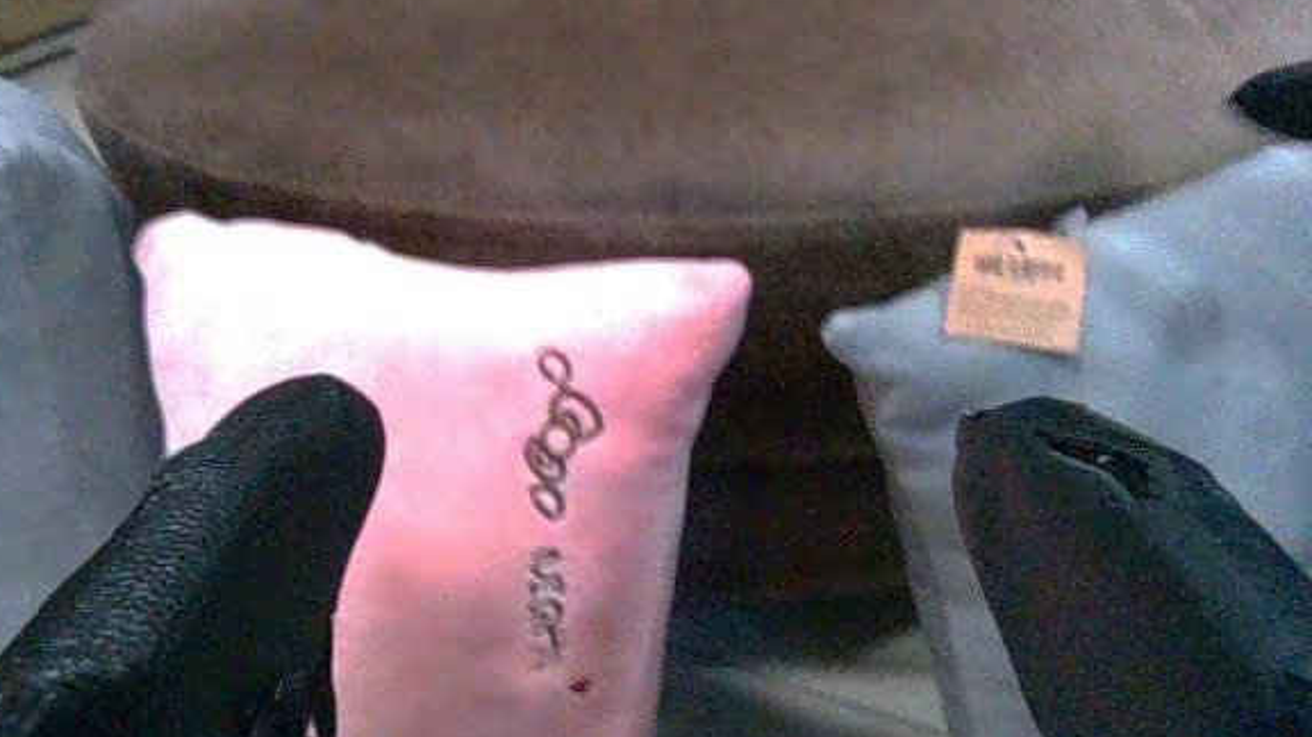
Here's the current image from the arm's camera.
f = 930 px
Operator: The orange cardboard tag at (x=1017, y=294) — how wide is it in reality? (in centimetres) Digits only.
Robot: 4
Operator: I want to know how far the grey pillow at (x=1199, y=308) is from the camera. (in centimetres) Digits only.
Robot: 31
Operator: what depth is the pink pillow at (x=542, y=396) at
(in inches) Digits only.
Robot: 14
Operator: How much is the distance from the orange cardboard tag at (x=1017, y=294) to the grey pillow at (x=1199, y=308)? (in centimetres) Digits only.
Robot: 6
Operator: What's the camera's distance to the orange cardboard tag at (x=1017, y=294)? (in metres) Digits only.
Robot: 0.31
